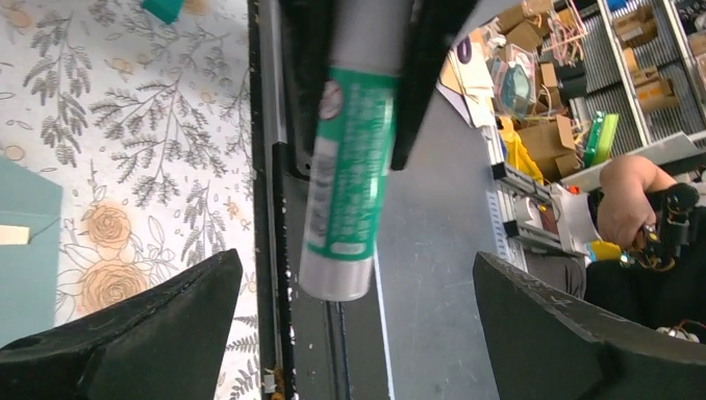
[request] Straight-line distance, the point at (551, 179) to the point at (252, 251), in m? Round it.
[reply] 3.20 m
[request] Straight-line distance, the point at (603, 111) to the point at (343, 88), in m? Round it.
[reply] 4.03 m
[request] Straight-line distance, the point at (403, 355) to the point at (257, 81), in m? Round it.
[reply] 0.32 m
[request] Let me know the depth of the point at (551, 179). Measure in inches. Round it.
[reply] 125 in
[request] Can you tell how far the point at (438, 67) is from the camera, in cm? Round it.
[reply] 10 cm
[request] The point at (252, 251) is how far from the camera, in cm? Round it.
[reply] 37 cm
